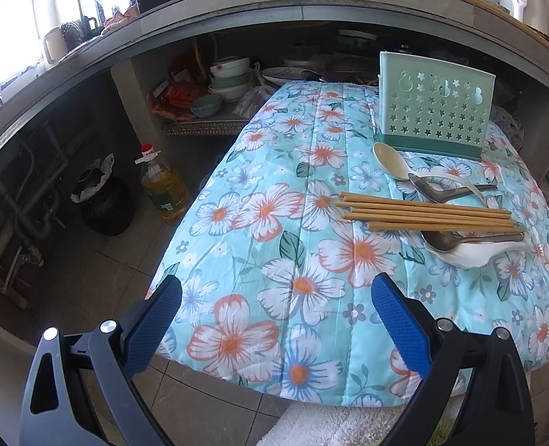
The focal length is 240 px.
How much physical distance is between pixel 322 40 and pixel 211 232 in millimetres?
886

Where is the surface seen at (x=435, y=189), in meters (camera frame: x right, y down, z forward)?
(0.198, -0.040, 0.243)

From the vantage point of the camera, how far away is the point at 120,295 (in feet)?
2.415

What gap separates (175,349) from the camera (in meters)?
0.170

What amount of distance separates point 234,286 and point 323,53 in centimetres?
90.4

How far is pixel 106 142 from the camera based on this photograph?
3.445 feet

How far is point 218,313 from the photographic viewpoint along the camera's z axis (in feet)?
0.588

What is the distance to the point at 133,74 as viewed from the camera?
0.570m

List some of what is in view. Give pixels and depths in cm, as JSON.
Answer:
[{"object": "lined bin", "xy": [101, 202], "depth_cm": 76.8}, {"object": "tiled floor", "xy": [95, 271], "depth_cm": 80.9}, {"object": "shelf", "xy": [203, 124], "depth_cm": 71.7}, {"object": "oil bottle", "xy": [164, 186], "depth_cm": 80.2}]

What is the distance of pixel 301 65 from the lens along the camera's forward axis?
2.436 ft

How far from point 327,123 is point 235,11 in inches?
13.23

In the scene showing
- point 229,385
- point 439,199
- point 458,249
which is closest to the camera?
point 458,249

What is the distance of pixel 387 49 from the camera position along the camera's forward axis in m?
0.641

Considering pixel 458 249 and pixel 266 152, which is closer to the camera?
pixel 458 249

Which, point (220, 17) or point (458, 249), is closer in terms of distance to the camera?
point (458, 249)

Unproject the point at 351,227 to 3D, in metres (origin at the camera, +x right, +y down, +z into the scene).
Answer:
(0.073, 0.005, 0.218)

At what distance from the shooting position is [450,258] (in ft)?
0.602

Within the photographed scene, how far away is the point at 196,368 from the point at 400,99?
14.95 inches
